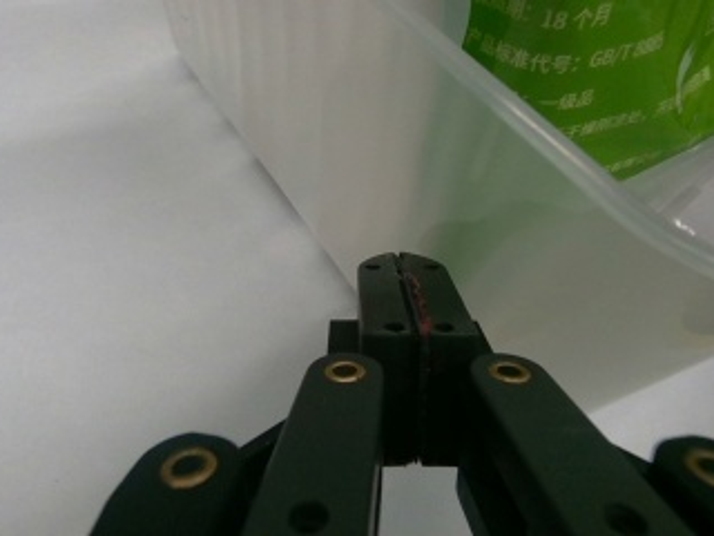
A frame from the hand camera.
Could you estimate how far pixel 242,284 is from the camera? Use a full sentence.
From where the picture was taken, pixel 242,284 is about 15.0 cm away.
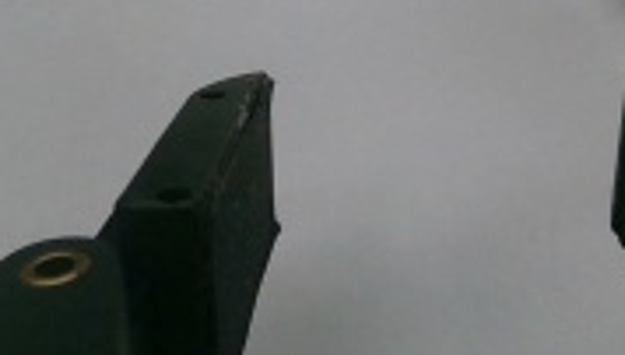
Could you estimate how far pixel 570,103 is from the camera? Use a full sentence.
From where the picture was taken, pixel 570,103 is about 19.8 cm away.
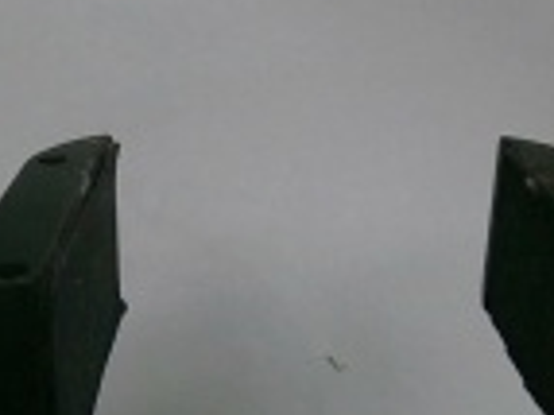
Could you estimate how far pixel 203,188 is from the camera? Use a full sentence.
From where the picture was taken, pixel 203,188 is about 18.3 cm away.
